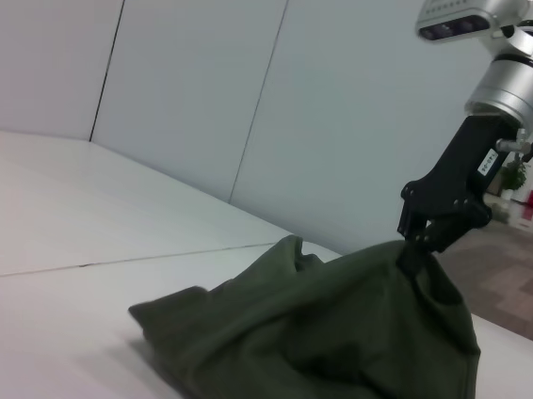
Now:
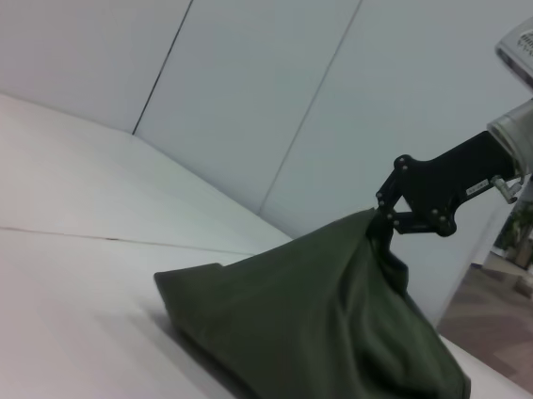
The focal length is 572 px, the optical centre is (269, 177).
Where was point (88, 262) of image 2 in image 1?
[61, 298]
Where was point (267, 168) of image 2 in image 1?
[231, 155]
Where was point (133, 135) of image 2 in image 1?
[90, 141]
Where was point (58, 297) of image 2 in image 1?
[37, 346]
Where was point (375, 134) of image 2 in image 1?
[330, 105]
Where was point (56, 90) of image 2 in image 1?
[2, 111]
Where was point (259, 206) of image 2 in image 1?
[229, 194]
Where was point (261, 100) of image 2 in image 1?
[212, 87]
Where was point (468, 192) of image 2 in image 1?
moved
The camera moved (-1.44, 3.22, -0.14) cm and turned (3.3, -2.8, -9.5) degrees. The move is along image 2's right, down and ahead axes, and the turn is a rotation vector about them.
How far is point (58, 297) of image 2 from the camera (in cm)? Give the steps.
In image 1: (37, 346)
Lens distortion: small
Corrected for the turn = (37, 346) rotated by (-3.3, 2.8, 9.5) degrees = (38, 340)
Shift in y = 340 - 297 = 43 px
Pixels from centre = 340 - 177 = 163 px
Depth = (focal length * move down - pixels from centre * move ahead) / shift = (572 * 3.22 - 163 * (-0.14)) / 43 = (1841.84 - (-22.82)) / 43 = 1864.66 / 43 = 43.4 cm
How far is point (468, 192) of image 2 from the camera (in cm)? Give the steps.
In image 1: it moved, so can't triangulate
Depth: about 48.3 cm
